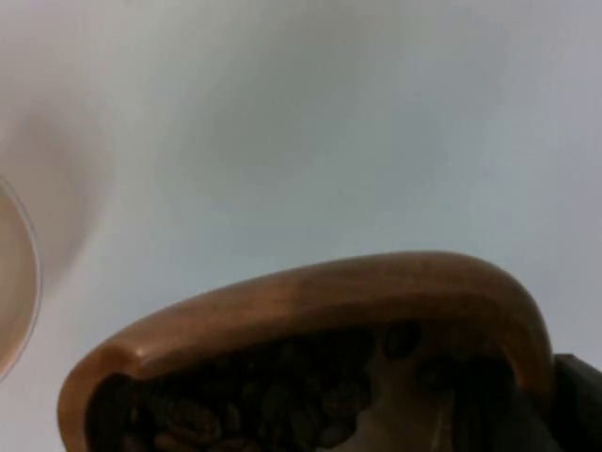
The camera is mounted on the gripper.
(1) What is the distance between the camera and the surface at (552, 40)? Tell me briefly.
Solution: Depth: 398 millimeters.
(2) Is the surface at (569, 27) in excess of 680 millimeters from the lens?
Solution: No.
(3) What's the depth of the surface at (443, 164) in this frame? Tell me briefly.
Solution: Roughly 389 millimeters from the viewpoint.
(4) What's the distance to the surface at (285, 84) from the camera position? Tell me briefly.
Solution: The surface at (285, 84) sits about 374 millimeters away.
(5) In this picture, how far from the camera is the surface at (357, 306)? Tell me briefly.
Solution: 109 millimeters.
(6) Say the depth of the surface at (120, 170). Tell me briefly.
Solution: I'd say 360 millimeters.
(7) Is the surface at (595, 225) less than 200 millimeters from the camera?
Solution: No.
